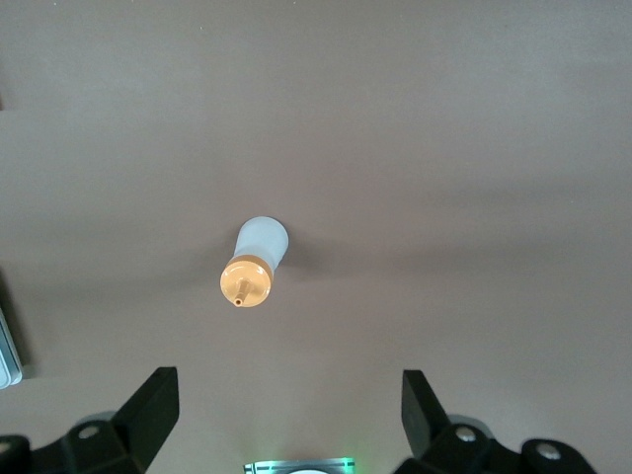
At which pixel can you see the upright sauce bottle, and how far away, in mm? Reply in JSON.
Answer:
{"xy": [256, 265], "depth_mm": 392}

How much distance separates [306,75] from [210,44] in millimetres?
124

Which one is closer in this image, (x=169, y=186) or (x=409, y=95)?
(x=409, y=95)

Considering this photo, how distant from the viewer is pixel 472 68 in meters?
0.485

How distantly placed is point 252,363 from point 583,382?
548 mm

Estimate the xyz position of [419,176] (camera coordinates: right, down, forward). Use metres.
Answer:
(0.139, -0.086, 0.525)

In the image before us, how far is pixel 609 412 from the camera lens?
648mm

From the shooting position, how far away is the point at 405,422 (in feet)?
0.469

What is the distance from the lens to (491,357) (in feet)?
2.011

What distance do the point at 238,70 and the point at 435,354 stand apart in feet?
1.667

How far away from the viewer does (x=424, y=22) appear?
0.469 metres

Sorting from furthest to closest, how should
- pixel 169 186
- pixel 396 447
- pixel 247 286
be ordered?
pixel 396 447 > pixel 169 186 > pixel 247 286

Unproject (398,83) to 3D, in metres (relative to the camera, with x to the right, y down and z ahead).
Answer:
(0.103, -0.200, 0.489)

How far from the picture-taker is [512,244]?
55.6 centimetres

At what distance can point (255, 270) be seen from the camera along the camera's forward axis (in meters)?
0.392

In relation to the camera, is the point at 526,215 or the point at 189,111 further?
the point at 526,215

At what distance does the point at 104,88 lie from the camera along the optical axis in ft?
1.598

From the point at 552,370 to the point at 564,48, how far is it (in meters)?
0.485
